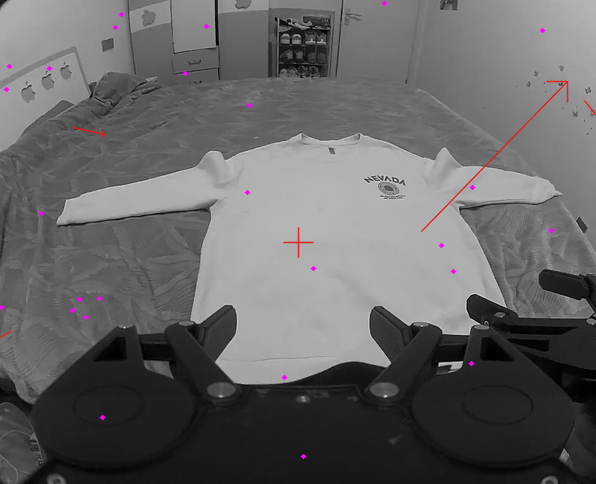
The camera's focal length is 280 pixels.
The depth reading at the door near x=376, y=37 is 2.070 m.
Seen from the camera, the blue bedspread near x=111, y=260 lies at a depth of 0.393 m.
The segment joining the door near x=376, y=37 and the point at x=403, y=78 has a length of 0.527 m.
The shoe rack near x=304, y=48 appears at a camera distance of 2.011 m.
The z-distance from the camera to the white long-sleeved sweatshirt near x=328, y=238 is 0.443 m.
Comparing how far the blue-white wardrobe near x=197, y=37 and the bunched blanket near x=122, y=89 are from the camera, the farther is the blue-white wardrobe.
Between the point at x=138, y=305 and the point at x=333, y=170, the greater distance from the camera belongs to the point at x=333, y=170.
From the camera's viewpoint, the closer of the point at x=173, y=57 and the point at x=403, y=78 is the point at x=173, y=57.
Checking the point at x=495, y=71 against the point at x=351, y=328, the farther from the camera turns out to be the point at x=495, y=71.
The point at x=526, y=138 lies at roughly 1.192 m from the camera.
